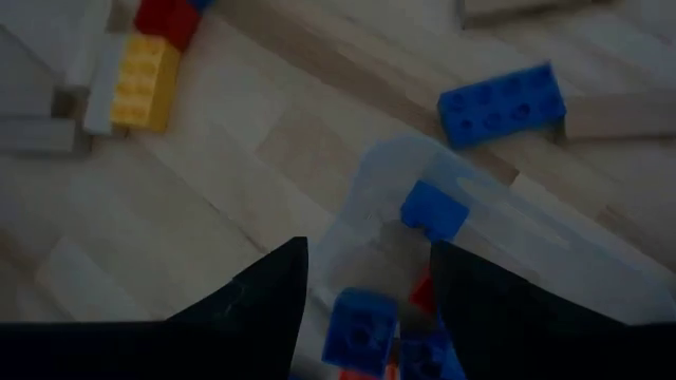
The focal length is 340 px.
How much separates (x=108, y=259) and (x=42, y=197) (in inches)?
3.06

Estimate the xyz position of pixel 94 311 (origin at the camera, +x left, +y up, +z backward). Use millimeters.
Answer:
(181, -88, -249)

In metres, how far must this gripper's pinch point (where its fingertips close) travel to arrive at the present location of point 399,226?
0.114

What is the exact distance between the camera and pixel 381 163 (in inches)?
8.91

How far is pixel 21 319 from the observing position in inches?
10.19

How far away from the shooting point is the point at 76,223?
25.9cm

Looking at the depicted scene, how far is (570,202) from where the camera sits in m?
0.205

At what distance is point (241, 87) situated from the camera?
0.248 metres

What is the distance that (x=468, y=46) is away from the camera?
0.224 metres

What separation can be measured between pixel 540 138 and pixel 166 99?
0.258 metres

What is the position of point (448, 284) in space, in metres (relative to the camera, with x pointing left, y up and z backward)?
(-0.029, -0.025, -0.092)

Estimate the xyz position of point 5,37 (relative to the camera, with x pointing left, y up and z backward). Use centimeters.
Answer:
(28.2, 13.0, -28.8)

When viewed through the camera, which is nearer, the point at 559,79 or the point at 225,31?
the point at 559,79

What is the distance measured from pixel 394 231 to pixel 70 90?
27.3cm

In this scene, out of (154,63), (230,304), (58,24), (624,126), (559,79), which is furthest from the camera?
(58,24)

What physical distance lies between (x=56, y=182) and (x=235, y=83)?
163 mm

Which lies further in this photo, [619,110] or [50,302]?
[50,302]

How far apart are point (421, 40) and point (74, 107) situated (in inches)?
10.67

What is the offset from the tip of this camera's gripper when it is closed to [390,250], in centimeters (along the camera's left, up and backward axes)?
(-2.1, -1.9, -11.0)

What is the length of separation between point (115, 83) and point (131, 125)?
0.036 m

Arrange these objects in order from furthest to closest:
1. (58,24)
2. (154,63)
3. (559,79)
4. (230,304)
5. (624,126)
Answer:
(58,24)
(154,63)
(559,79)
(624,126)
(230,304)

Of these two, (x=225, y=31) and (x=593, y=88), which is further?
(x=225, y=31)

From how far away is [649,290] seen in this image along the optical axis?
19.3 centimetres

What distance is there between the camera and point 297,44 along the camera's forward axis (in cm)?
24.4

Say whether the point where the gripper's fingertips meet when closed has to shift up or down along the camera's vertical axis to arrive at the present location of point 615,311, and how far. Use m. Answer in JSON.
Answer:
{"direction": "down", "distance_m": 0.051}

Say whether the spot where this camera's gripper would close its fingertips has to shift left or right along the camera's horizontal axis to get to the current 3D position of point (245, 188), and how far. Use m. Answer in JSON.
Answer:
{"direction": "left", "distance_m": 0.077}

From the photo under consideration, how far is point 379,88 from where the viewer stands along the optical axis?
23.1 cm
